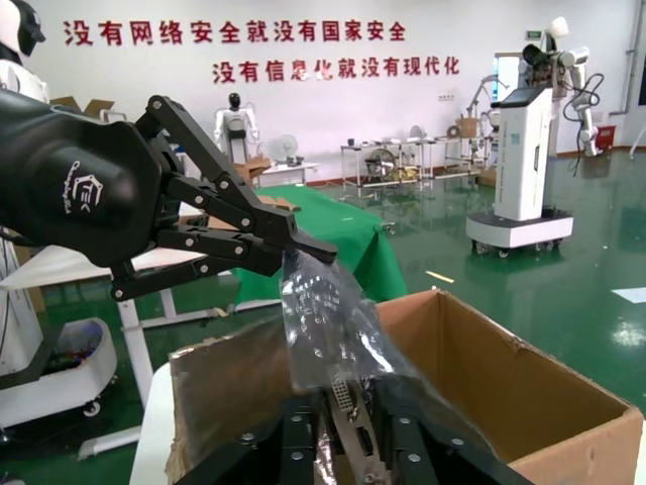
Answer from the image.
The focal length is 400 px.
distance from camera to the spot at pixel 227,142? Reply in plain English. Measured from the camera, the spot at pixel 227,142 is 559.9cm away.
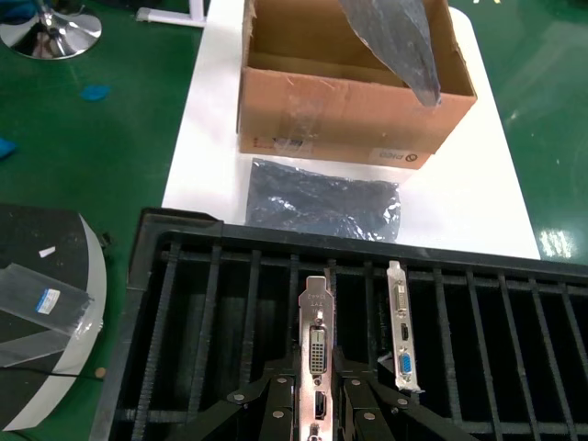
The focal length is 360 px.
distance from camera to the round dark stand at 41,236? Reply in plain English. Measured from the camera, the round dark stand at 41,236 is 85.5cm away.
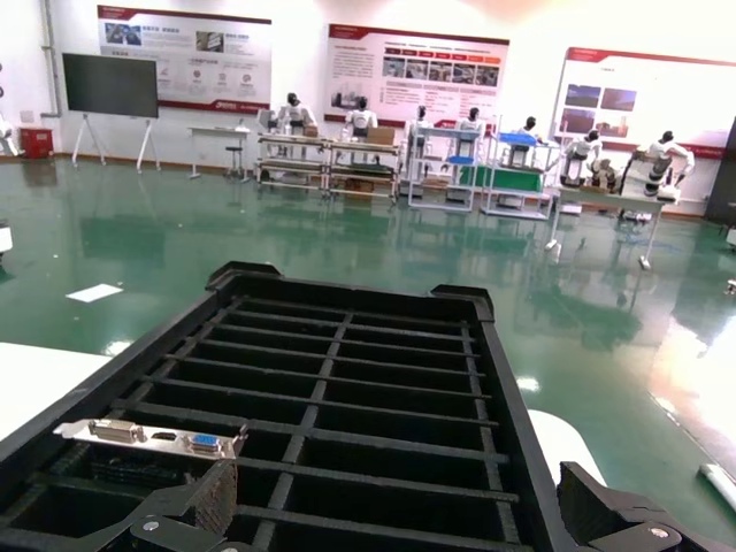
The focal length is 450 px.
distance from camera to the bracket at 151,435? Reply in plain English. Measured from the camera, the bracket at 151,435 is 28.6cm away.
